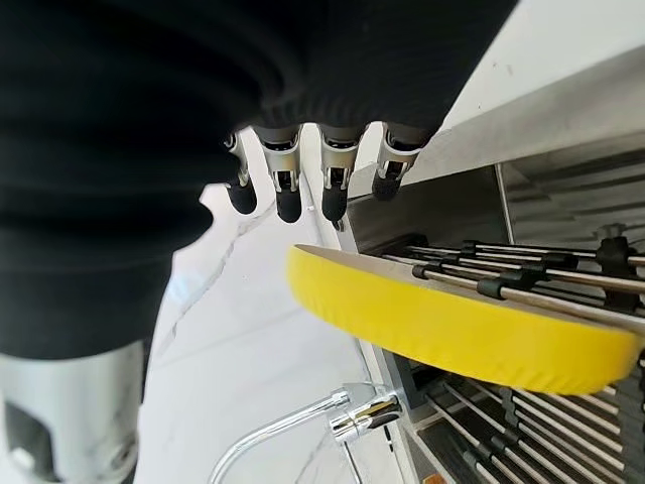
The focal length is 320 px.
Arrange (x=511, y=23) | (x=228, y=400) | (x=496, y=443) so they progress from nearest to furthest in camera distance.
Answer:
(x=511, y=23), (x=496, y=443), (x=228, y=400)

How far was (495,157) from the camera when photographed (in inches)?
5.29

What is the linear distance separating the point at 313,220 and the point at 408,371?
22.9 cm

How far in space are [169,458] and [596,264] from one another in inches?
21.04

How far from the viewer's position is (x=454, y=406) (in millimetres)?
357

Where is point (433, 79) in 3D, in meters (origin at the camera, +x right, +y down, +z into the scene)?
(0.029, -0.042, 0.075)

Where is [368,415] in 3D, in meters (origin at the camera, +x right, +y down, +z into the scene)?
(0.081, 0.216, 0.436)

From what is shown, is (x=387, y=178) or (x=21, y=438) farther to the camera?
(x=387, y=178)

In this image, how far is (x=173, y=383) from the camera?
0.443 meters

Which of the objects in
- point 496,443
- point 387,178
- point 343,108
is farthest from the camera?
point 496,443

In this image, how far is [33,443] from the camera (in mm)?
61

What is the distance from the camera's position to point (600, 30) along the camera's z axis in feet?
0.272

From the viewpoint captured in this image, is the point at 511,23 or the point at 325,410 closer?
the point at 511,23

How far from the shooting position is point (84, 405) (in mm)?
63

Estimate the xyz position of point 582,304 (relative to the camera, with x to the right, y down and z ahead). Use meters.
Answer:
(0.120, 0.021, 0.141)

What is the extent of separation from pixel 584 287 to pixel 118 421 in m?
0.200

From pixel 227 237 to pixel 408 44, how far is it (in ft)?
1.270

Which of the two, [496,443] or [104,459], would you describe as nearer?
[104,459]

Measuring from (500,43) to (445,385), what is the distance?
13.22 inches

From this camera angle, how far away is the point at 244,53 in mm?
57

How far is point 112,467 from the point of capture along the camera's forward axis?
2.80 inches

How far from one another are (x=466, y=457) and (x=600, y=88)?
0.373 meters

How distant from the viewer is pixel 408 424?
1.267 ft
